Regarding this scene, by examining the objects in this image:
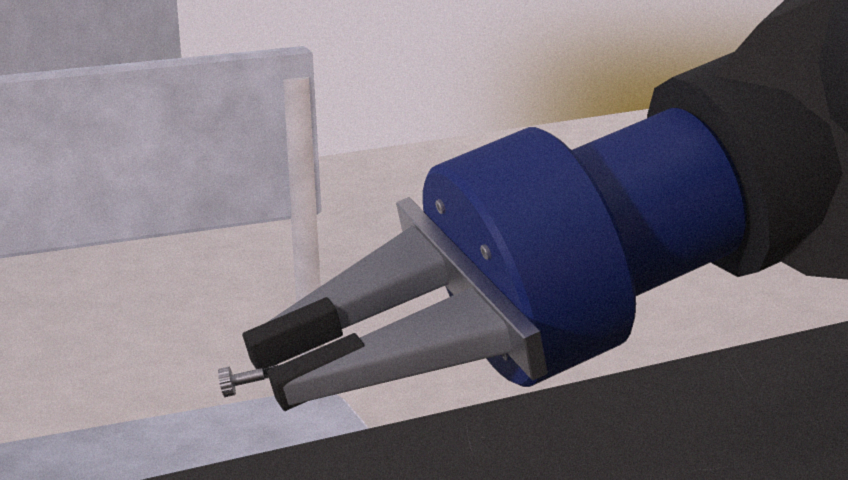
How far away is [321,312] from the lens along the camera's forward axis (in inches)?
20.12

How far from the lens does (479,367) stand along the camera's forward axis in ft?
9.861

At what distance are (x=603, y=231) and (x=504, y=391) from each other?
2414 millimetres

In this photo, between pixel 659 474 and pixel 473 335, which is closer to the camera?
pixel 473 335

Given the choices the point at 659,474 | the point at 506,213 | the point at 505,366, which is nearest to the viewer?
the point at 506,213

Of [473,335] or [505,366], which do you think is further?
[505,366]

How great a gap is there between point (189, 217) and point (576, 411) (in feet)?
2.686

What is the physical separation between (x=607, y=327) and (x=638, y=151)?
62 mm

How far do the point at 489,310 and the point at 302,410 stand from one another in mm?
1203

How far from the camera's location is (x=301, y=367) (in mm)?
489

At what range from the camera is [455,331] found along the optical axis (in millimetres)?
490

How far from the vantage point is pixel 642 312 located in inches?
128.86

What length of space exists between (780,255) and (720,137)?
48 mm

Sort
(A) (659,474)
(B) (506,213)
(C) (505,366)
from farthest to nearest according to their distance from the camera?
(A) (659,474) → (C) (505,366) → (B) (506,213)

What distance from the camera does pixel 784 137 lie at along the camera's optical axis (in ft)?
1.685

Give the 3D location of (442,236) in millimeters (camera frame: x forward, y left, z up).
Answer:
(531, -6, 1)

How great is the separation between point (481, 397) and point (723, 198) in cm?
236.5

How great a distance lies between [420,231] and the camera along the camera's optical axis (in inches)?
21.18

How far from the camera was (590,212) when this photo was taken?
0.491m

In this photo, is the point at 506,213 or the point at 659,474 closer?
the point at 506,213

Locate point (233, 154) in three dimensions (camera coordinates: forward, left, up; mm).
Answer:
(1612, 201, 90)

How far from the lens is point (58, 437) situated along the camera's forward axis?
64.18 inches

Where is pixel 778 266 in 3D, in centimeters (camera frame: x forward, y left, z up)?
(353.6, -81.9, -6.1)
